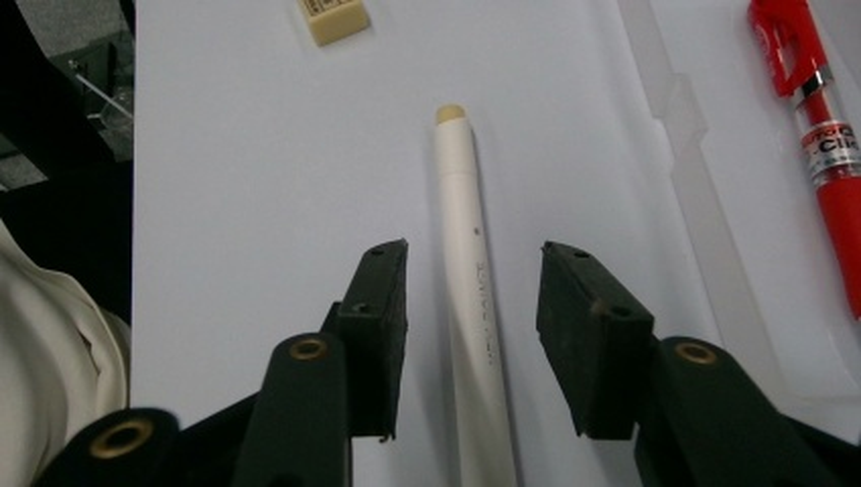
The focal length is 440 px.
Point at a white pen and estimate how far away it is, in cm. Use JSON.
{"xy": [480, 437], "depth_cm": 10.7}
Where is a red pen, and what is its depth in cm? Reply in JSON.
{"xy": [829, 145], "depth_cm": 12.7}
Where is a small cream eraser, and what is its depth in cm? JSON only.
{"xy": [342, 21], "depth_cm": 17.6}
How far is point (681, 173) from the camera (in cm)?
14.1
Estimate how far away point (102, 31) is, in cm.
136.5
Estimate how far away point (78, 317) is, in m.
0.236
